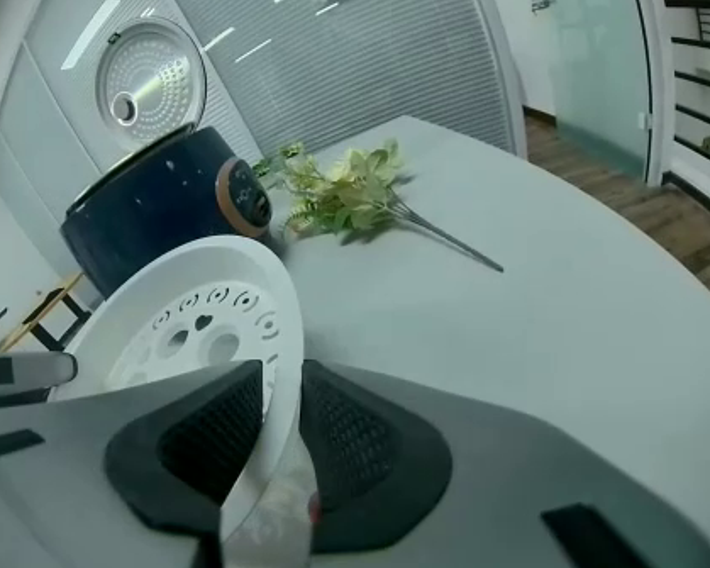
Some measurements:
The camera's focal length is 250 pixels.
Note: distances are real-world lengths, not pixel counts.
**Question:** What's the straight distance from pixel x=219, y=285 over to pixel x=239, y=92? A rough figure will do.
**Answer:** approx. 109 centimeters

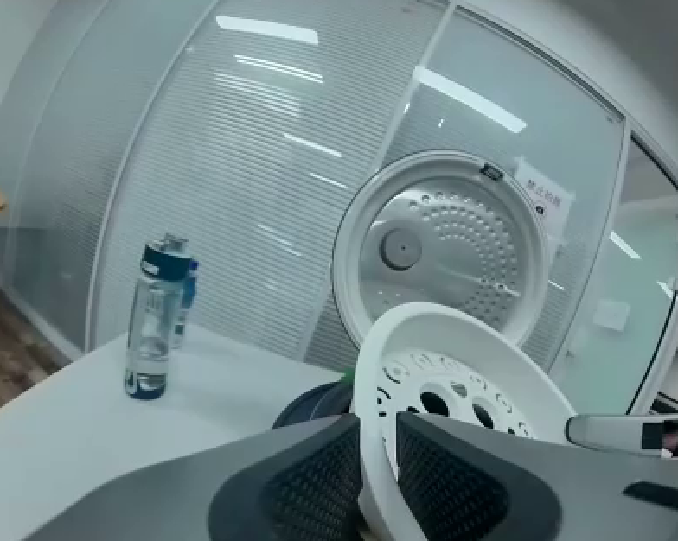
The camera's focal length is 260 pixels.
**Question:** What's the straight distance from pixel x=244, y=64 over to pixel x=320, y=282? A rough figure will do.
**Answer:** approx. 100 centimeters

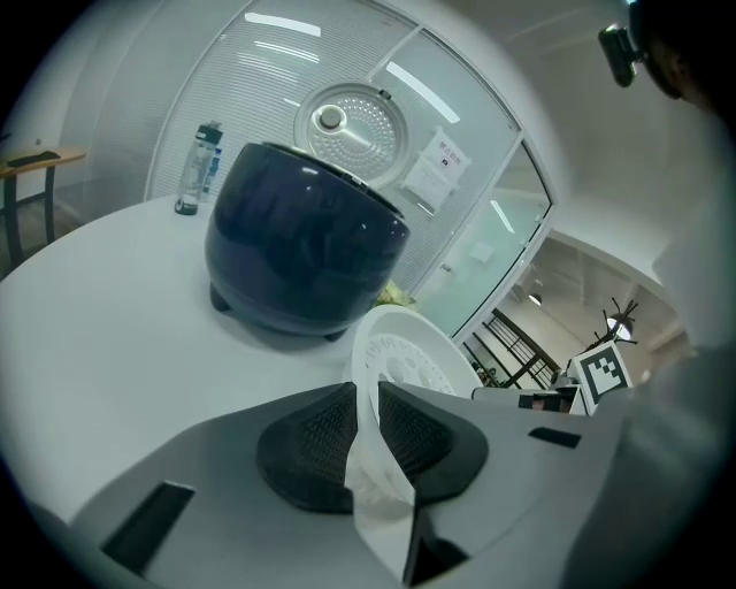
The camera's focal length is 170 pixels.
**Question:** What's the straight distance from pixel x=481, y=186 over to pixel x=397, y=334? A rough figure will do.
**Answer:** approx. 146 centimeters

